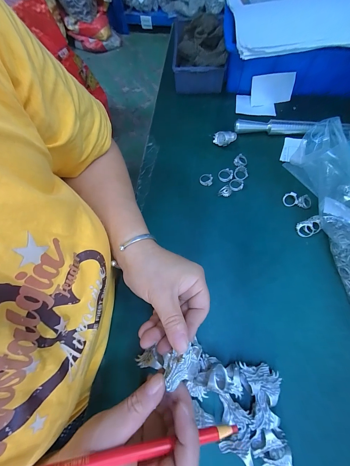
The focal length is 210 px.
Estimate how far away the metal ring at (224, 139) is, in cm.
36.8
